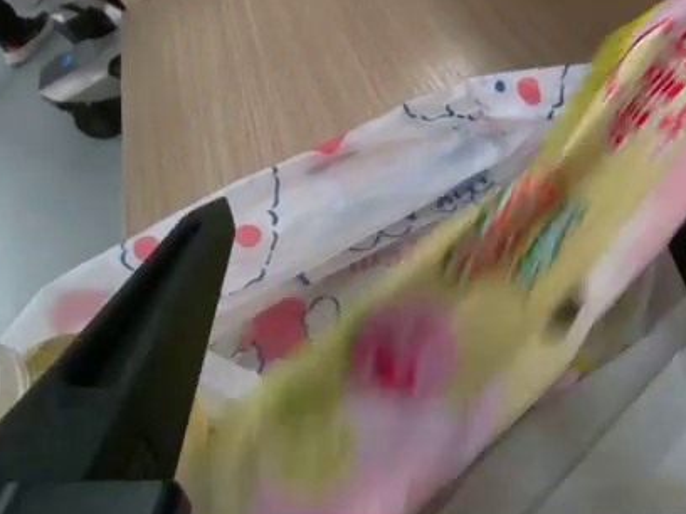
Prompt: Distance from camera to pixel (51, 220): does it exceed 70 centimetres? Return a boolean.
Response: true

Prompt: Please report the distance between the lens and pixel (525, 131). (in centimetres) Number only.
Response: 25.4

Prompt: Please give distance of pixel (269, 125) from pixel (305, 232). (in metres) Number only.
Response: 0.157

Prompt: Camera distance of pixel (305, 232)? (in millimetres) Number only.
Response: 267

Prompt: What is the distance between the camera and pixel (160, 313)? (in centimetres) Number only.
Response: 9.2

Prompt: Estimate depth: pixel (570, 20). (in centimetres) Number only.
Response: 34.7

